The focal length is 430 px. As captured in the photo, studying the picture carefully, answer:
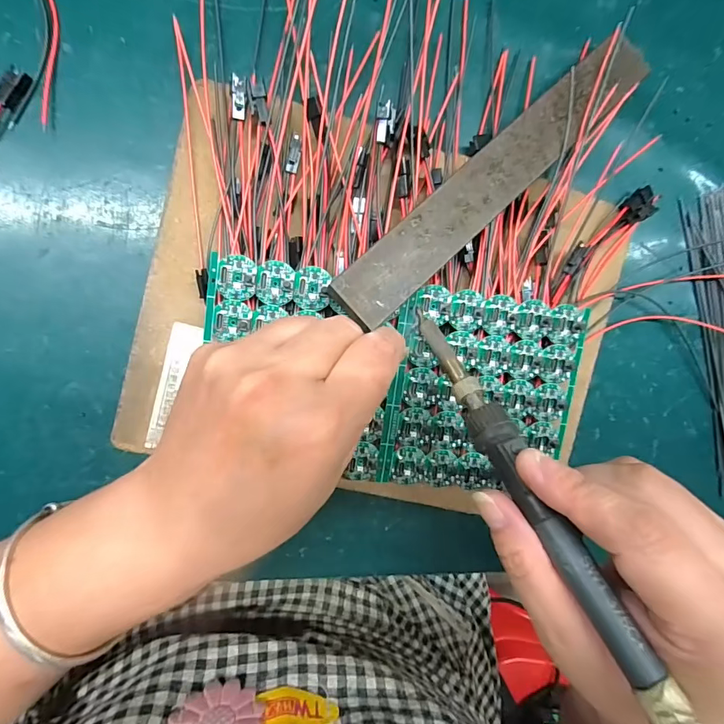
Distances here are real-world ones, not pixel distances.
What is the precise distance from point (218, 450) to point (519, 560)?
0.118 meters

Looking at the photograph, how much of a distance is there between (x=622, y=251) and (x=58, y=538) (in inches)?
12.56

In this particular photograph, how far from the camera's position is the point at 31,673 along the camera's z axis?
171 millimetres

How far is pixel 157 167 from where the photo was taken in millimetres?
220

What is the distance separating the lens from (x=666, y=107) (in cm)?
25.9

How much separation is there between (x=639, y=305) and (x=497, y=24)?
7.05 inches

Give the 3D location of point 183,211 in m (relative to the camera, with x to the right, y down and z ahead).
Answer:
(-0.092, -0.077, 0.221)

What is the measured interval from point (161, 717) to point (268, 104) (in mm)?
280

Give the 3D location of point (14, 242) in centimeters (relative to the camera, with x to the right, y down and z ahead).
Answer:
(-17.3, -5.9, 21.5)

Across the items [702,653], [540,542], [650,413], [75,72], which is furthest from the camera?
[650,413]

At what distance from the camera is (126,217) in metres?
0.221

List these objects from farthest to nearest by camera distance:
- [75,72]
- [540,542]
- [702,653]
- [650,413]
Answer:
1. [650,413]
2. [75,72]
3. [540,542]
4. [702,653]

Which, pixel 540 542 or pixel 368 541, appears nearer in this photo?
pixel 540 542

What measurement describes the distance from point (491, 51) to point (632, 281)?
0.154 meters

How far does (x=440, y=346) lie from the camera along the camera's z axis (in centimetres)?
21.2

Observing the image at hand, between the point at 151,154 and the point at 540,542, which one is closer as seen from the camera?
the point at 540,542

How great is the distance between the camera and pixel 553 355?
23.6 centimetres

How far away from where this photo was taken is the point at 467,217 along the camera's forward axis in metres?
0.209

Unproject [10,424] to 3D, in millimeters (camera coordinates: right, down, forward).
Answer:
(-180, 32, 221)

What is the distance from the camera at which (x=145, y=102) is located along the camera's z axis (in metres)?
0.217

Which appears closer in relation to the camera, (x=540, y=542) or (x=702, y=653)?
(x=702, y=653)

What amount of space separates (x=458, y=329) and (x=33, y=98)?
24.0 centimetres

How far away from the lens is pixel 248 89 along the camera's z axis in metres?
0.204
